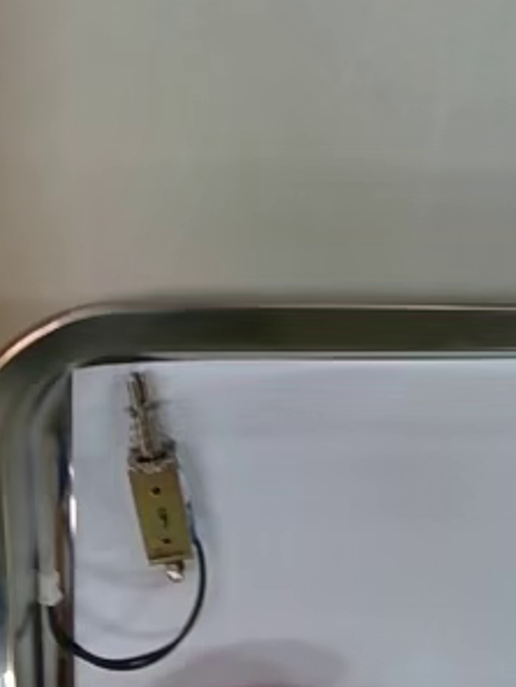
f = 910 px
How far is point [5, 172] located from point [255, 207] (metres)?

0.063

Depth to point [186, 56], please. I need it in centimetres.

22.2

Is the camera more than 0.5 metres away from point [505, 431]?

No.

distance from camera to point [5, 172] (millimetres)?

221

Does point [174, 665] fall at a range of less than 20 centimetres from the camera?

No.

